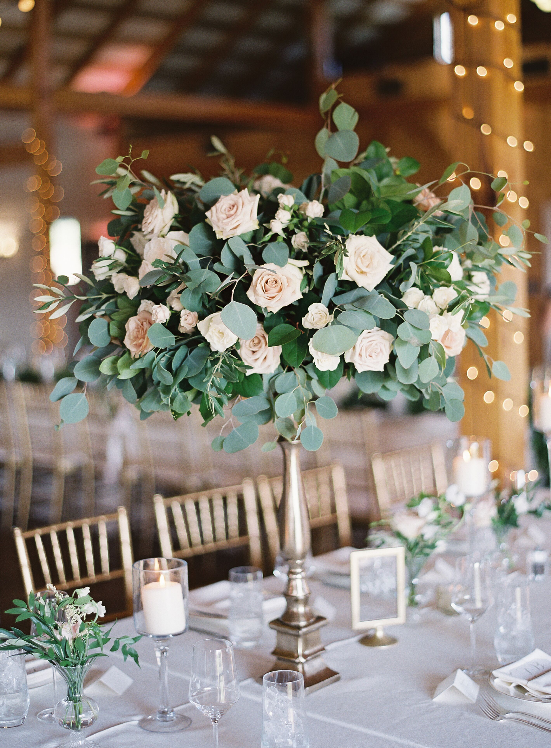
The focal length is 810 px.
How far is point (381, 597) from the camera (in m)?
1.669
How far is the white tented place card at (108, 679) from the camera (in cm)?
148.3
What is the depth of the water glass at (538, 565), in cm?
208.2
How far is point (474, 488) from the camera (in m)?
2.012
